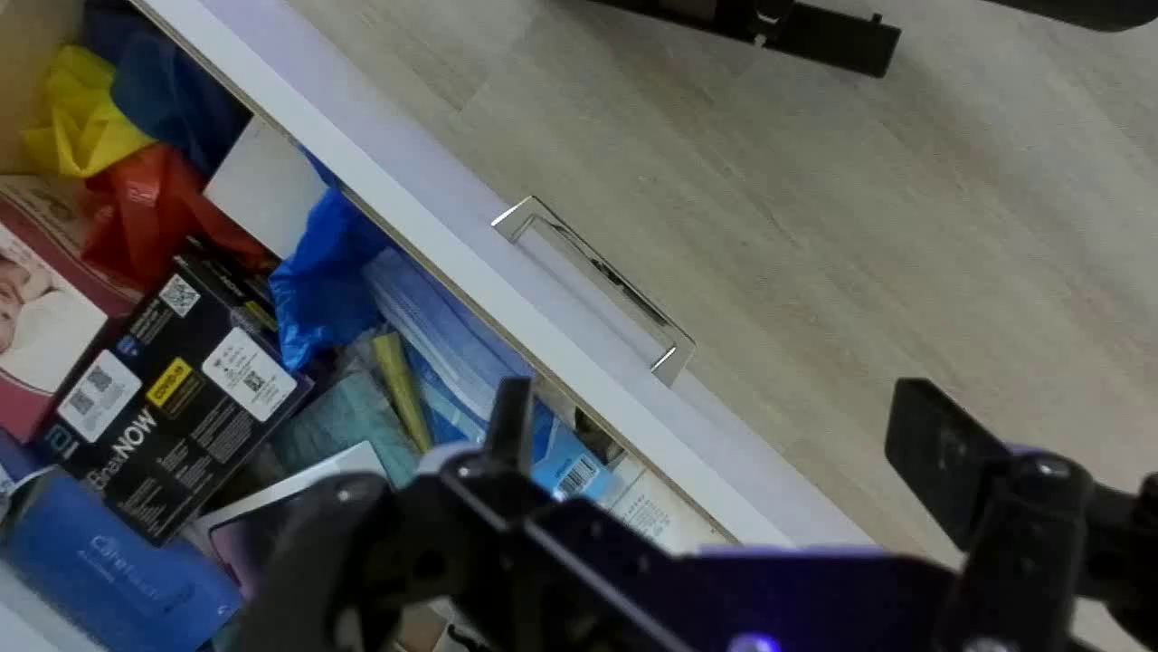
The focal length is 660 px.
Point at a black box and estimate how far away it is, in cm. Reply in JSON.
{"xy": [178, 395], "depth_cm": 40.8}
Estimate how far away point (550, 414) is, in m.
0.405
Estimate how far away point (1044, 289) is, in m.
1.062
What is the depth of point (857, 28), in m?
0.999
